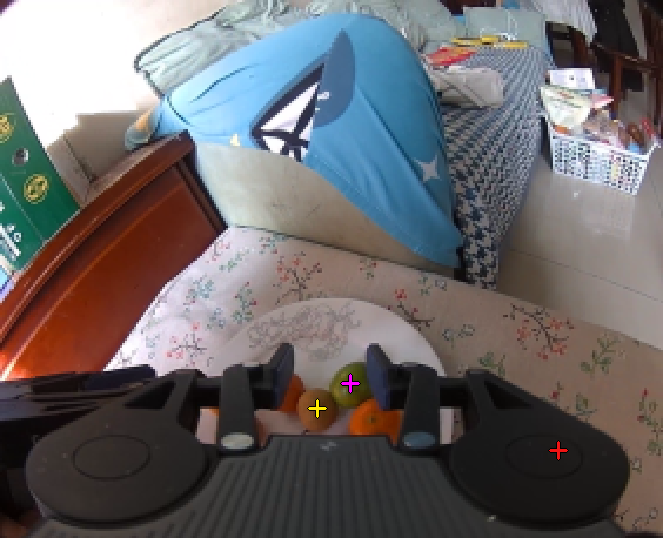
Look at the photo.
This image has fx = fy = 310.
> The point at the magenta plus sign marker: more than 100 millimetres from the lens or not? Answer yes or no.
yes
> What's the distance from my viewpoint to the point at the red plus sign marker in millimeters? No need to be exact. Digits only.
43
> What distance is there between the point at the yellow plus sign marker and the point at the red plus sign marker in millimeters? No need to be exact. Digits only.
160
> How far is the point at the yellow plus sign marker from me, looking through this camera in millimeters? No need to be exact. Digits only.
186
